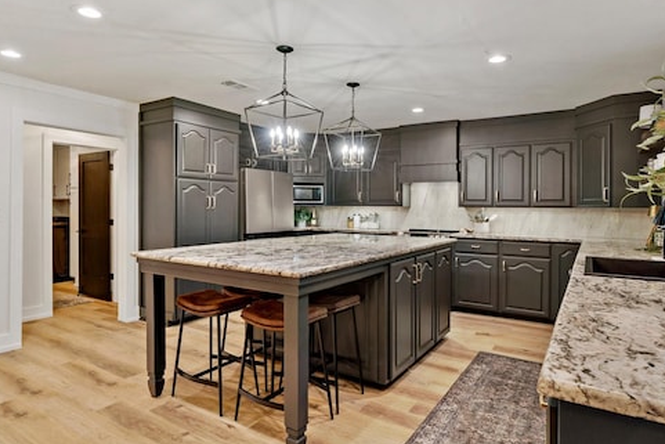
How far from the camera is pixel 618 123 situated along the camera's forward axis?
396 cm

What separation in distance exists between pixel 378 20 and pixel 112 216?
4396mm

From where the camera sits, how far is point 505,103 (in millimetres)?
4308

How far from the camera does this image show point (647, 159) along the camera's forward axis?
3810 millimetres

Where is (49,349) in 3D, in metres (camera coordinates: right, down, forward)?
(-2.47, 1.11, 3.65)

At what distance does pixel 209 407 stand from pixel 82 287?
13.7 feet

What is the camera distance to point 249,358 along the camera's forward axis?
3.12 m

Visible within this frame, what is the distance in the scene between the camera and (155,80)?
3670mm

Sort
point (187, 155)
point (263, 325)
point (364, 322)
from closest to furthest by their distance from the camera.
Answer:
point (263, 325) → point (364, 322) → point (187, 155)

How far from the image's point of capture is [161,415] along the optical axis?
2.48 metres

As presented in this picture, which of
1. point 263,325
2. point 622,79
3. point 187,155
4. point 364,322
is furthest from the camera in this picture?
point 187,155

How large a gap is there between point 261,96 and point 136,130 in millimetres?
1526

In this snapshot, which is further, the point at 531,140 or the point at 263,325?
the point at 531,140

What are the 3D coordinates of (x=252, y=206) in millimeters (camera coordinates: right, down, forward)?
(-1006, -196, 5189)

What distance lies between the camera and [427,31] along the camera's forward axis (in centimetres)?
256

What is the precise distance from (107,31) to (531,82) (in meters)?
3.33

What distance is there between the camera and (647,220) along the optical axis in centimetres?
432

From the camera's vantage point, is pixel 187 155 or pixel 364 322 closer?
pixel 364 322

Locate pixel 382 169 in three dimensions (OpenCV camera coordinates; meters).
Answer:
(0.70, -0.75, 5.79)

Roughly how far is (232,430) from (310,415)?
45 cm

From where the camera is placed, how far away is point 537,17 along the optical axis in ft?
7.73

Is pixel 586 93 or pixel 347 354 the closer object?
pixel 347 354

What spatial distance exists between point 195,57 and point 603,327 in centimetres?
304
